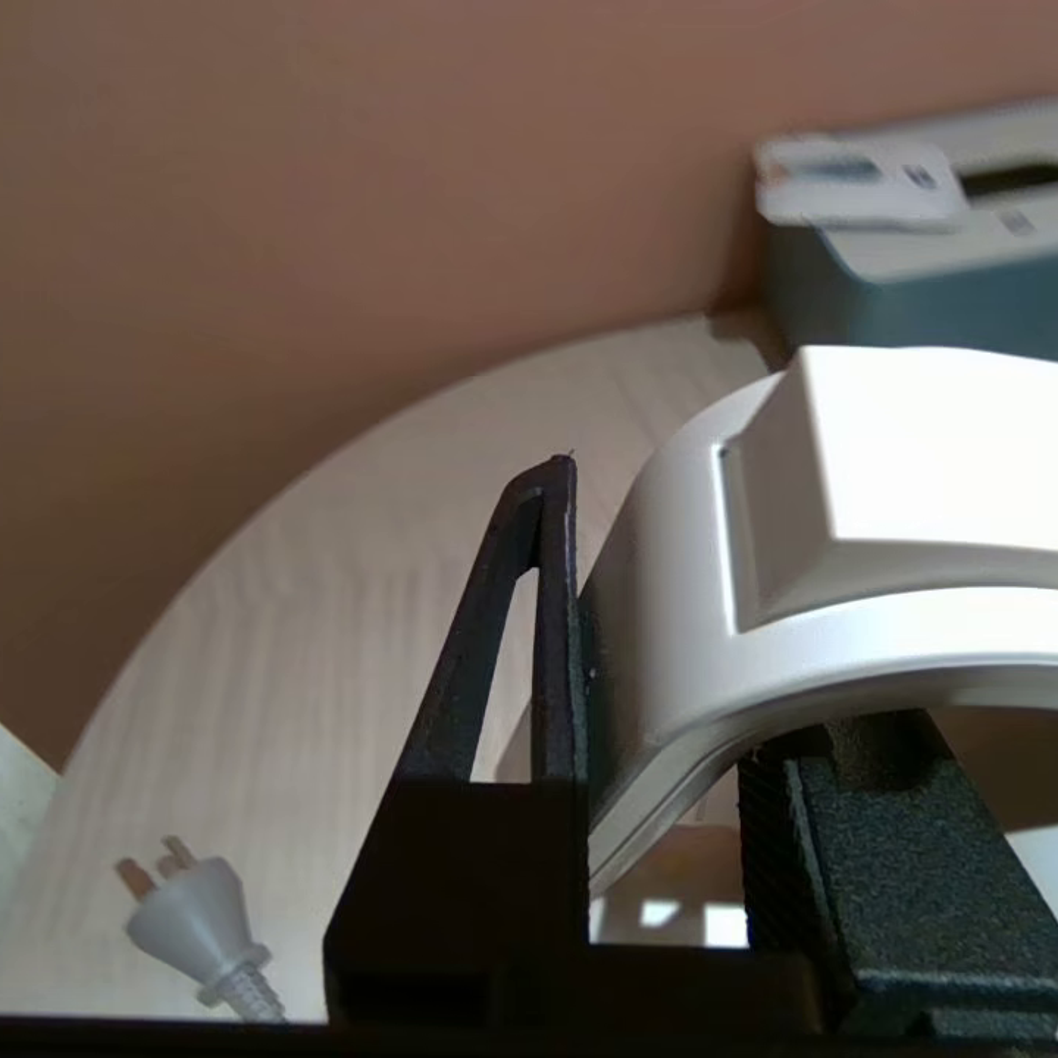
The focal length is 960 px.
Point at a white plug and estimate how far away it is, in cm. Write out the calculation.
Pixel: (191, 917)
Edges: (152, 958), (249, 918)
Apparent size = sqrt((249 - 152)**2 + (958 - 918)**2) = 105 px
Actual size ~ 3.4 cm
Depth = focal length * actual size / apparent size = 960 * 3.4 / 105 = 31.1 cm
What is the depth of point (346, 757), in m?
0.38
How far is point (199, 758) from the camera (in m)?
0.38
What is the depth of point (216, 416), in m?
0.51
